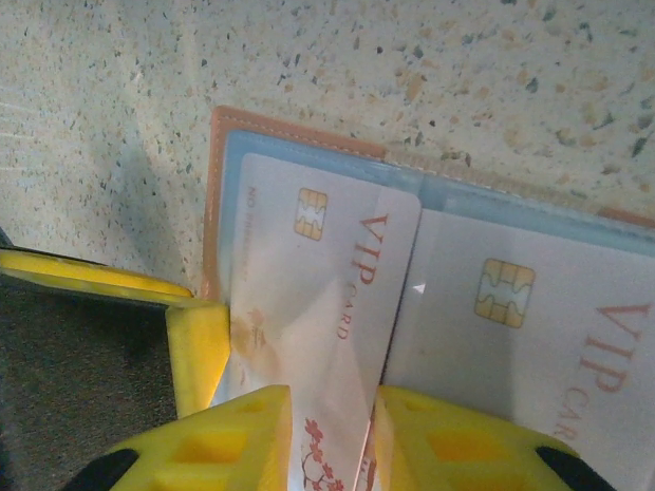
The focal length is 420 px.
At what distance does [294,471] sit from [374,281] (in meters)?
0.07

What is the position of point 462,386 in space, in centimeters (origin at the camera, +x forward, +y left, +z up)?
(9.0, -3.0, -3.1)

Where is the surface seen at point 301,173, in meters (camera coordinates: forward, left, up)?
(0.116, 0.007, 0.020)

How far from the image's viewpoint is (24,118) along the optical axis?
0.25 meters

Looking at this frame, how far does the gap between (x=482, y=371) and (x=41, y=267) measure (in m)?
0.13

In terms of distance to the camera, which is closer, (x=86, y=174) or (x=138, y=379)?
(x=138, y=379)

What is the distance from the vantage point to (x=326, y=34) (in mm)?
105

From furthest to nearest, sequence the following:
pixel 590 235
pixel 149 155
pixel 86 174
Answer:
pixel 86 174 > pixel 149 155 > pixel 590 235

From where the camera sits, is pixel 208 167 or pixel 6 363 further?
pixel 208 167

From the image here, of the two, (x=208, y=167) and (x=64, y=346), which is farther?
(x=208, y=167)

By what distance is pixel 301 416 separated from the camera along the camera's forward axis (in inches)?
4.77

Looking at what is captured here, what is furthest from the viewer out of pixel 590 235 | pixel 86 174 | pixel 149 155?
pixel 86 174

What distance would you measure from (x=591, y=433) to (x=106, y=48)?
213 mm

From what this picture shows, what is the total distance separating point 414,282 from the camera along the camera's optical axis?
0.10m

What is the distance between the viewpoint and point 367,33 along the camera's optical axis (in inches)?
3.85

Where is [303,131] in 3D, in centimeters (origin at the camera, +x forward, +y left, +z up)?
(11.2, 0.6, 3.1)

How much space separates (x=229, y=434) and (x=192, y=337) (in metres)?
0.04

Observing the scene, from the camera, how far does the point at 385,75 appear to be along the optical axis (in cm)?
9.6

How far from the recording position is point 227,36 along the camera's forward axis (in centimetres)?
12.8

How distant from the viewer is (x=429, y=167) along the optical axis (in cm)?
9.1

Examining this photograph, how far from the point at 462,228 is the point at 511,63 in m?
0.03

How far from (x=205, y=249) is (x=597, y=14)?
122 mm

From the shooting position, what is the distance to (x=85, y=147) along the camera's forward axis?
0.649 feet
